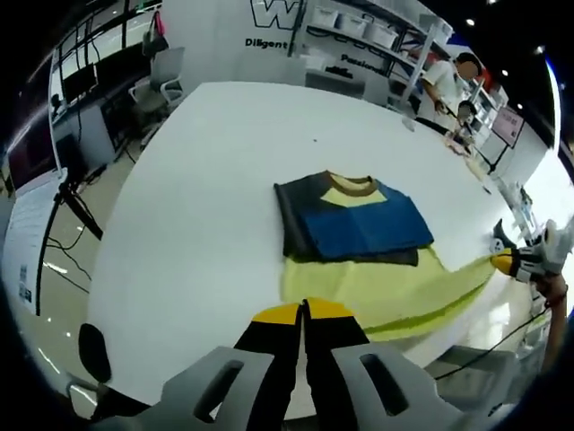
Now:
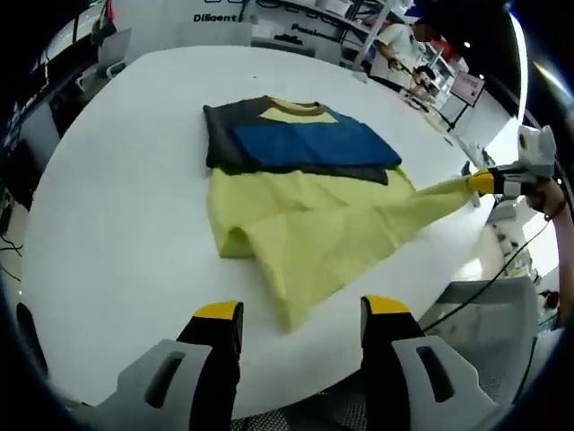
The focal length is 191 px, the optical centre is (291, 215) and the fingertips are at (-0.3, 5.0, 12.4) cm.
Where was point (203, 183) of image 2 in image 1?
[276, 268]
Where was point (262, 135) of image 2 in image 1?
[325, 223]
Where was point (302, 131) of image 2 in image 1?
[357, 216]
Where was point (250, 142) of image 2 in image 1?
[316, 232]
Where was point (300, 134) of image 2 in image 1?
[356, 220]
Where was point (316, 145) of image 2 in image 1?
[367, 232]
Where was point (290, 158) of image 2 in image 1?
[345, 249]
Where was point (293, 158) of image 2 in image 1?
[348, 249]
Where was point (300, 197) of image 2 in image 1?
[349, 284]
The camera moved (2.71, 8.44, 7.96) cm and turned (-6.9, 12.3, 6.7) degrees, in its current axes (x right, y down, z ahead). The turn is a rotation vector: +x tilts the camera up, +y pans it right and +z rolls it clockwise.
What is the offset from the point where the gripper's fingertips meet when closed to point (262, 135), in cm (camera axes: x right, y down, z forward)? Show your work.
Same point in image 1: (325, 223)
Lens distortion: too large to triangulate
Estimated depth ≈ 24.8 cm
Right of the camera ≈ -4.1 cm
Down from the camera ≈ -11.2 cm
Offset = (right, down, depth) − fingertips = (-4.1, -11.2, 24.8) − (-0.3, 5.0, 12.4) = (-3.8, -16.2, 12.4) cm
Between the fingers? no
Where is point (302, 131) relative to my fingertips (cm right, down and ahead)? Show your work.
Same point in image 1: (357, 216)
Lens distortion: too large to triangulate
Estimated depth ≈ 28.5 cm
Right of the camera ≈ 1.8 cm
Down from the camera ≈ -13.5 cm
Offset = (right, down, depth) − fingertips = (1.8, -13.5, 28.5) − (-0.3, 5.0, 12.4) = (2.1, -18.5, 16.1) cm
Between the fingers? no
